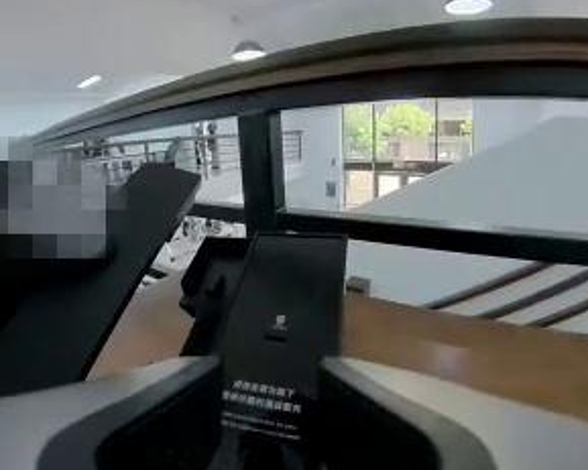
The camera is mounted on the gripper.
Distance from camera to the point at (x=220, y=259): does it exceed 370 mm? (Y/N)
N.
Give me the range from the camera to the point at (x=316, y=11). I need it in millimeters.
Looks like 4453 mm.
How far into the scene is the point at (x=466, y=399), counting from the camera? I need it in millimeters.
About 76 mm.
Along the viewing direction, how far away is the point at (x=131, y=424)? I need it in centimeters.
It's about 6.4 cm away.
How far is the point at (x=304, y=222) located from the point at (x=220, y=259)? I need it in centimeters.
Roughly 21.3 cm in a straight line.
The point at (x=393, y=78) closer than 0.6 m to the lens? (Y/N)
Y.
